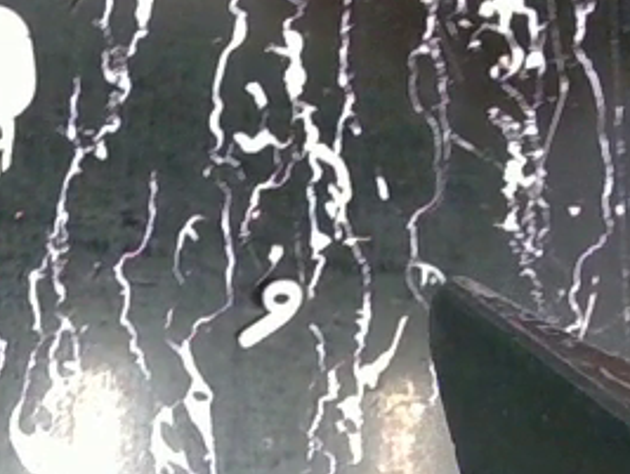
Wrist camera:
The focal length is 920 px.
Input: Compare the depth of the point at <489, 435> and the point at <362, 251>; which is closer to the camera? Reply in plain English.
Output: Of the point at <489, 435> and the point at <362, 251>, the camera is closer to the point at <489, 435>.
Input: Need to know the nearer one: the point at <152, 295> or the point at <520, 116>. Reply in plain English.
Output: Of the two, the point at <152, 295> and the point at <520, 116>, the one nearest the camera is the point at <152, 295>.
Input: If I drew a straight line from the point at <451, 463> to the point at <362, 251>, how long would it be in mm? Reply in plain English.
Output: Measured in 3D, the distance from the point at <451, 463> to the point at <362, 251> is 98 millimeters.
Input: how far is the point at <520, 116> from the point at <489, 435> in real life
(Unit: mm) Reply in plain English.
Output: distance from the point at <489, 435> to the point at <520, 116> is roughly 339 millimeters
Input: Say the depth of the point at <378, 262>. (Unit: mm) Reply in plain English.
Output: The picture puts the point at <378, 262> at a depth of 407 millimeters.
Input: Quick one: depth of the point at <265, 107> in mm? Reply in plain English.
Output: The distance between the lens and the point at <265, 107> is 391 millimeters.
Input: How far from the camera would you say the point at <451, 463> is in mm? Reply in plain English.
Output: The point at <451, 463> is at a depth of 412 millimeters.
